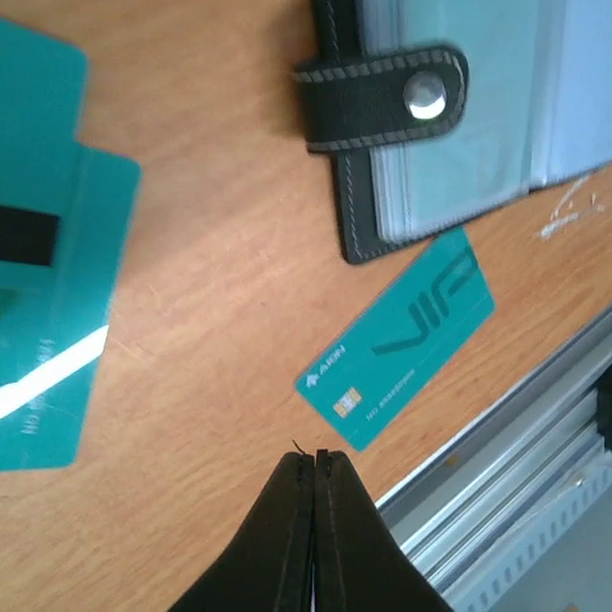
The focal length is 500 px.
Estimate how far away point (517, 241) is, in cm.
20.5
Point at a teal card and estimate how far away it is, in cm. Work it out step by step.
Pixel: (372, 370)
Opposite edges: (326, 419), (477, 266)
Size in pixels = sqrt((477 - 326)^2 + (419 - 266)^2) = 215 px
Physical size ≈ 8.4 cm
Distance = focal length * physical size / size in pixels = 500 * 8.4 / 215 = 19.5 cm
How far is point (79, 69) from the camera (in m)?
0.104
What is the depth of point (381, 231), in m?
0.156
